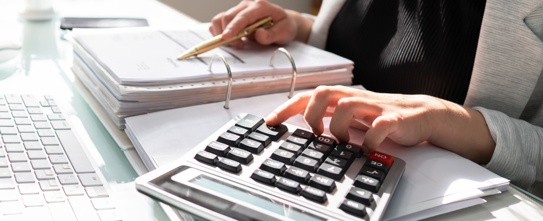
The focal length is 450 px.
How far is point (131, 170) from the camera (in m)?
0.348
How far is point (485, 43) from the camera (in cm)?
44.3
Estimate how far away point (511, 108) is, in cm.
44.9
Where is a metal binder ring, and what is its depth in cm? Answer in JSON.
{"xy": [229, 76], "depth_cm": 43.0}
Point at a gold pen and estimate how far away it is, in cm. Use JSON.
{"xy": [221, 41], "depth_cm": 53.7}
